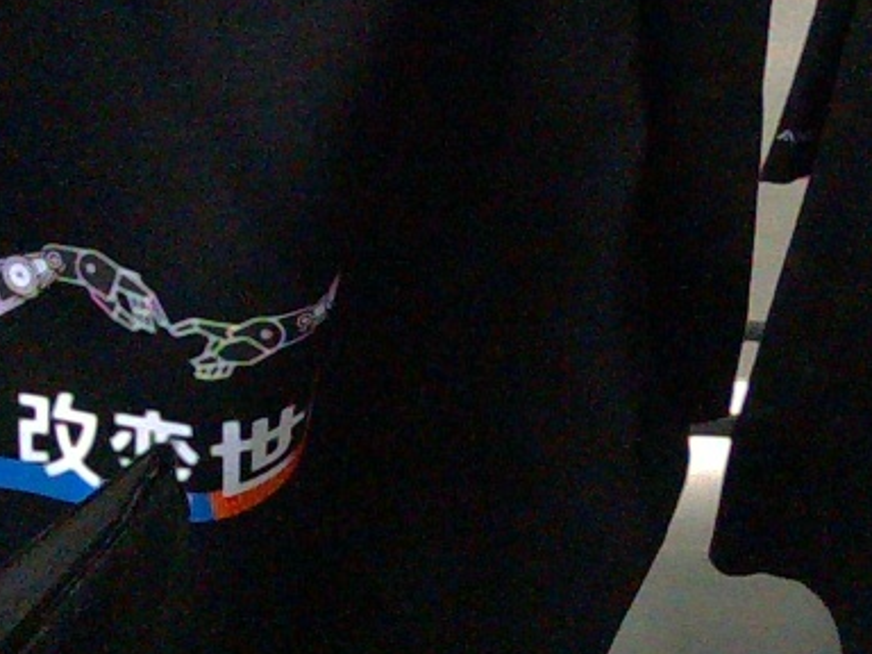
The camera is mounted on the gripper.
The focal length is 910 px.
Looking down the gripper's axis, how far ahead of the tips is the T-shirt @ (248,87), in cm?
14.2 centimetres
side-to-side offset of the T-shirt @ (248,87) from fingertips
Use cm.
6.1 centimetres to the left
